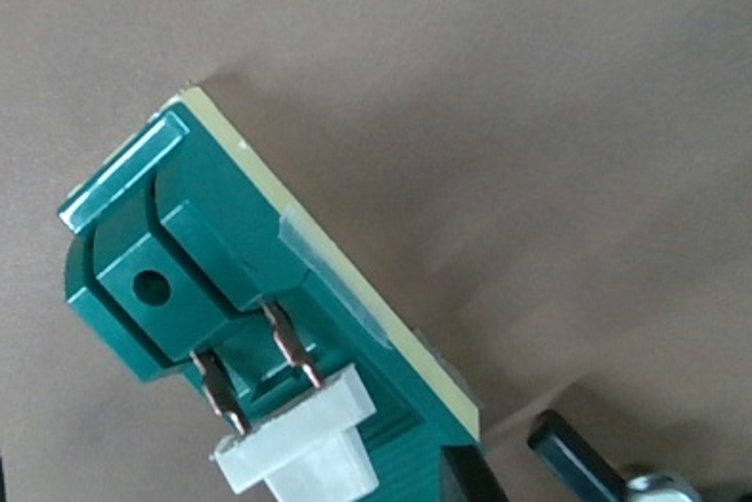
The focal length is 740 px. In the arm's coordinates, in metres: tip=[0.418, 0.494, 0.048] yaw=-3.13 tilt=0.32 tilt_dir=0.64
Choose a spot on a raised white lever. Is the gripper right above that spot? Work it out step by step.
Raised white lever: pixel (297, 468)
Going straight down, the gripper lands at: (227, 453)
Gap right in the image ≈ 0.016 m
Gap up in the image ≈ -0.002 m
Image right, in the arm's axes = (cos(yaw), sin(yaw)) = (cos(-3.13), sin(-3.13)) = (-1.000, -0.012)
Image up, in the arm's axes = (-sin(yaw), cos(yaw)) = (0.012, -1.000)
Move = gap right × image right + gap up × image up = 0.016 × (-1.000, -0.012) + (-0.002) × (0.012, -1.000) = (-0.016, 0.002) m
Target = tip + move = (0.418, 0.494) + (-0.016, 0.002) = (0.402, 0.496) m
Length of the move = √((-0.016)² + 0.002²) = 0.016 m
Lined up (within 0.02 m)? 0.016 < 0.02, so yes
